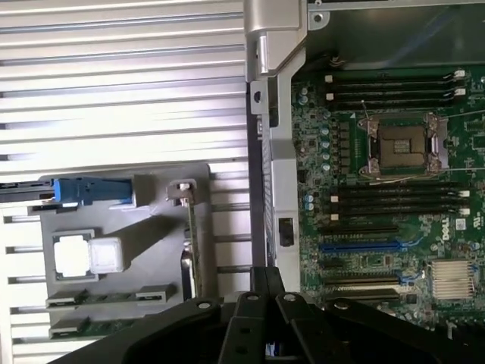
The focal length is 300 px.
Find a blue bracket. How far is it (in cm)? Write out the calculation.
Position in the image: (86, 189)
Edges: (92, 177), (92, 202)
Span in the image = 202 − 177 = 25 px
Actual span ≈ 2.1 cm
Depth = focal length × actual span / span in the image = 300 × 2.1 / 25 = 25.2 cm
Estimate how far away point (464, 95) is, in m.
0.34
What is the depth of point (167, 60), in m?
0.38
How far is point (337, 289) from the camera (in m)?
0.36
